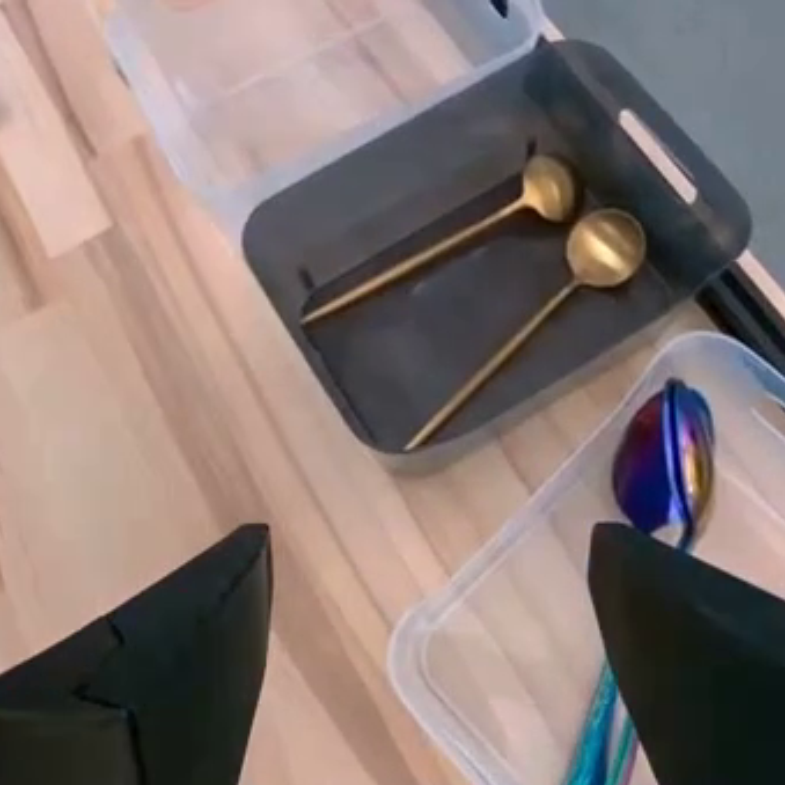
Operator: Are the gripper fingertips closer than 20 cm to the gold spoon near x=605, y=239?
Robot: No.
